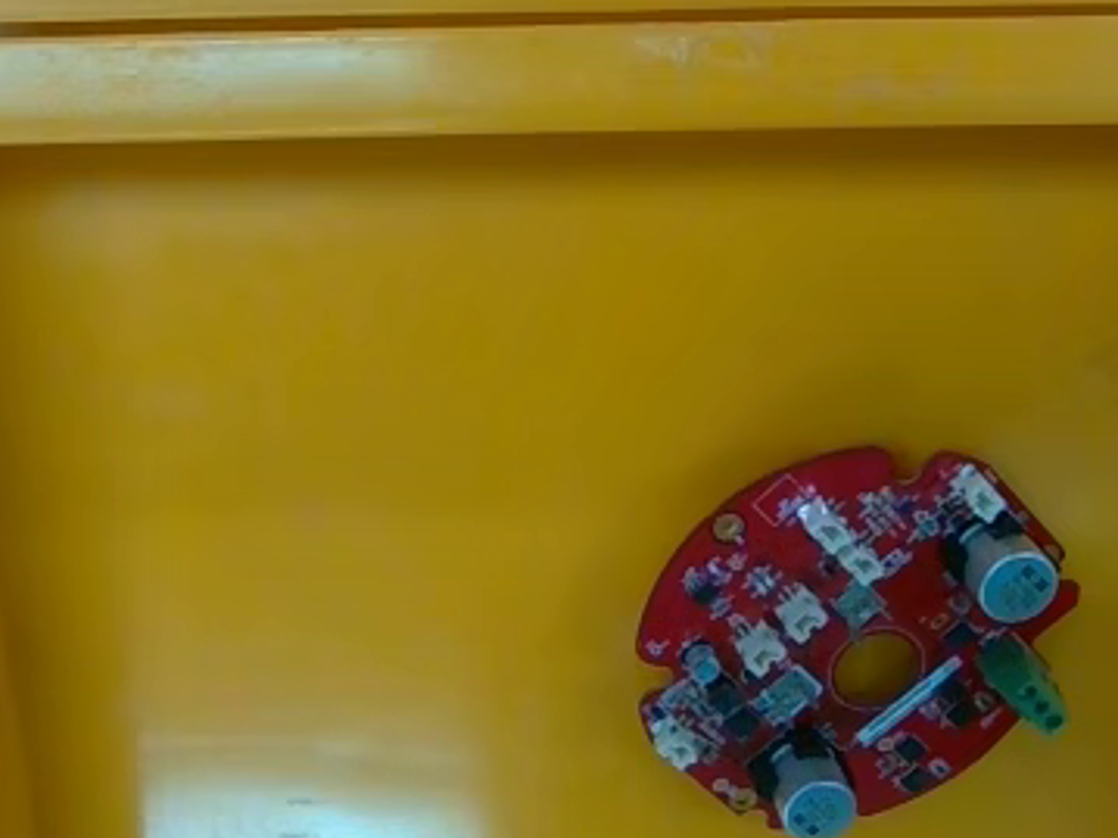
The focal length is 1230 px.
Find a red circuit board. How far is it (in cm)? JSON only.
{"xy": [773, 615], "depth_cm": 25.0}
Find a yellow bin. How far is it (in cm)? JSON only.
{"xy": [334, 76], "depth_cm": 17.5}
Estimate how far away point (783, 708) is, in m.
0.259
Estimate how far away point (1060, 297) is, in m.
0.245
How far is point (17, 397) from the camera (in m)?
0.253
